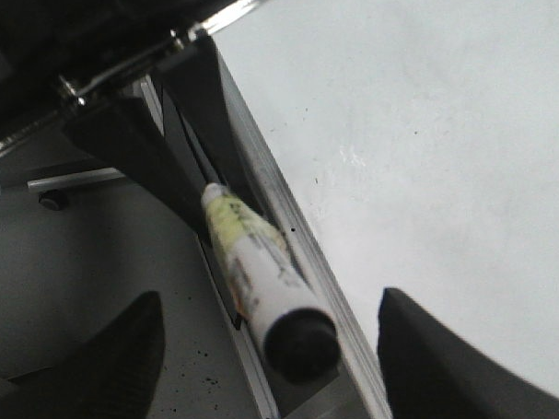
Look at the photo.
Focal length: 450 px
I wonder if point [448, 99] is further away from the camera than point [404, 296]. yes
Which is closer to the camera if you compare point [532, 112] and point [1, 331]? point [532, 112]
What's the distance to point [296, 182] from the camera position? 33.1 centimetres
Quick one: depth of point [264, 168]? 34.6 centimetres
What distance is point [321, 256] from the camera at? 30.7 centimetres
